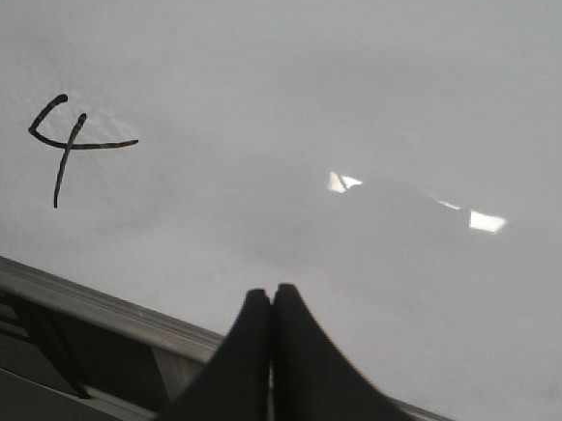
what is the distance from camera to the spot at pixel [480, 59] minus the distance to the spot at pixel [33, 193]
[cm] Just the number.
-6.9
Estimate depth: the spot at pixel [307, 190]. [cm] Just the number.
25.0
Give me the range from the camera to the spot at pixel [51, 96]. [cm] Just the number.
27.7
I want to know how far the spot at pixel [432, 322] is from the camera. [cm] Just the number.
24.5
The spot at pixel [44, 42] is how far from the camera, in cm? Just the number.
27.3
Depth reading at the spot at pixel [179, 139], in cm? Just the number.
26.2
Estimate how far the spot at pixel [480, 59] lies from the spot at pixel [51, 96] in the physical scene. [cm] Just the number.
23.4
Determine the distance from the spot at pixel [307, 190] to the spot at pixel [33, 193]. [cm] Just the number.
17.0
